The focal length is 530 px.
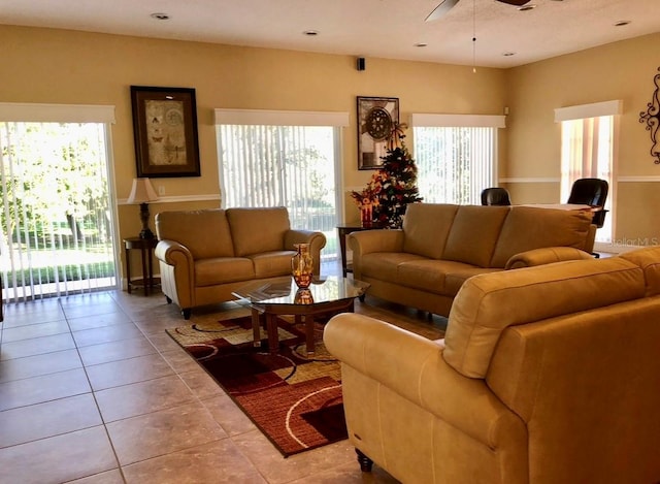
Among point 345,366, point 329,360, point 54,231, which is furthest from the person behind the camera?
point 54,231

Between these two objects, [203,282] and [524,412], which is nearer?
[524,412]

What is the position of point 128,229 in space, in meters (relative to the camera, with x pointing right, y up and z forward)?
(-2.33, 0.14, 6.14)

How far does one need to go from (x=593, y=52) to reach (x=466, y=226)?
4.56 metres

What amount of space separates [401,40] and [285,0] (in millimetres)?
2180

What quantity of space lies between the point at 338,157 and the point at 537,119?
11.1 feet

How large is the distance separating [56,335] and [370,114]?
16.3ft

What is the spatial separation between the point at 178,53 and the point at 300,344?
159 inches

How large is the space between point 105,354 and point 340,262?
3889 mm

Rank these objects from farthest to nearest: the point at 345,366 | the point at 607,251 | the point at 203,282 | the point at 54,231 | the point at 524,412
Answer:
the point at 607,251 → the point at 54,231 → the point at 203,282 → the point at 345,366 → the point at 524,412

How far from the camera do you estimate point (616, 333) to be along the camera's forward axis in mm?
1667

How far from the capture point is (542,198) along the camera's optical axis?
333 inches

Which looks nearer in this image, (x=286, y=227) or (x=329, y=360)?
(x=329, y=360)

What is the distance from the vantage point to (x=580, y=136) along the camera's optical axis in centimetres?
777

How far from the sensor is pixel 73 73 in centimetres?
571

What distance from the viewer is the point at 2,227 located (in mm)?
5492

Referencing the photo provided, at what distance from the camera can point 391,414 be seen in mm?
1931

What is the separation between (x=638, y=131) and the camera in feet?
22.9

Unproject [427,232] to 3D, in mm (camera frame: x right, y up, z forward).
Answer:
(909, 87, 4965)

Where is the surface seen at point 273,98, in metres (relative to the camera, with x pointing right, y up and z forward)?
(-0.72, 1.83, 6.81)

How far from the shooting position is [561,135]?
802 centimetres

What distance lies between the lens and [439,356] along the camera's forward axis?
1.72 meters

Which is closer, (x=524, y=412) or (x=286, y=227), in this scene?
(x=524, y=412)
